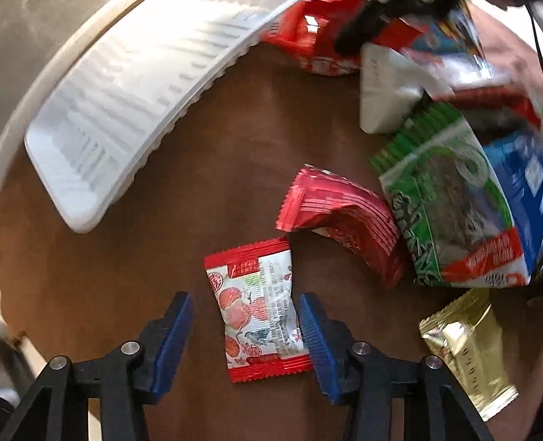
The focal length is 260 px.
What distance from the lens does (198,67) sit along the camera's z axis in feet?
0.582

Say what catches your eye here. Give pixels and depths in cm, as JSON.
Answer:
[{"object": "small red-and-white strawberry-print packet", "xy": [259, 310], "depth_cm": 11.9}]

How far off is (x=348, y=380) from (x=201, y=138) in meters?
0.157

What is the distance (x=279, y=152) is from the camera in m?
0.150

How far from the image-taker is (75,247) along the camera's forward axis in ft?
0.481

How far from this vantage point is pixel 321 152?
0.147 metres

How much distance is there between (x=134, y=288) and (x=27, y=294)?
0.392 ft

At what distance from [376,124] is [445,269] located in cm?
8.9

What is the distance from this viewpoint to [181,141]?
161mm

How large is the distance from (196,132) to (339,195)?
10.3cm

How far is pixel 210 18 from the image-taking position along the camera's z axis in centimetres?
19.7

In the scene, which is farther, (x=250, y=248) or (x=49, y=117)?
(x=49, y=117)

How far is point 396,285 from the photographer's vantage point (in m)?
0.122

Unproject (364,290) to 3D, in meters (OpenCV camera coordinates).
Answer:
(0.049, 0.036, 0.124)

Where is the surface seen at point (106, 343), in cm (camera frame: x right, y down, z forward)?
(-10.5, 7.9, 12.6)

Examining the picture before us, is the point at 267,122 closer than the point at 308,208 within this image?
No

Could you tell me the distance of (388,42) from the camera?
0.114m

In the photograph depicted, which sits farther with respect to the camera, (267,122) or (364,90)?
(267,122)
